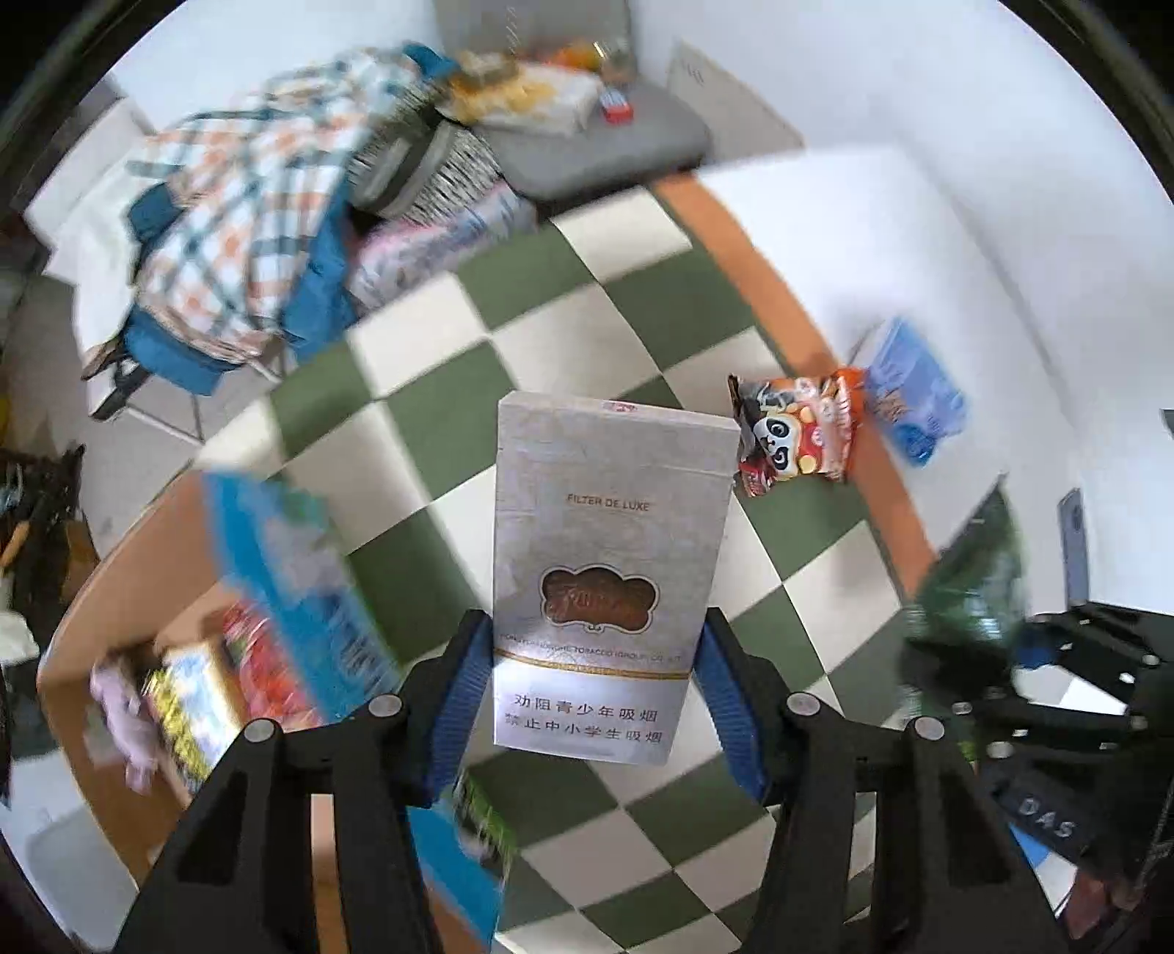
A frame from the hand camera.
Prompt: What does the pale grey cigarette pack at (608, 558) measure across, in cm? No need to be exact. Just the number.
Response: 5

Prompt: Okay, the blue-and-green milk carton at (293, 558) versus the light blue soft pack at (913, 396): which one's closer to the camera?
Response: blue-and-green milk carton

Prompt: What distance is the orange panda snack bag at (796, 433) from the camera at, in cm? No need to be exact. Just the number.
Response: 21

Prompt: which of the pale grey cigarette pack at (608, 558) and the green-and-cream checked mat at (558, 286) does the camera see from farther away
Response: green-and-cream checked mat

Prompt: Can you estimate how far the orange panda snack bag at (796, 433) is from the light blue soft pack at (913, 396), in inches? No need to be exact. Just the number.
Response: 4

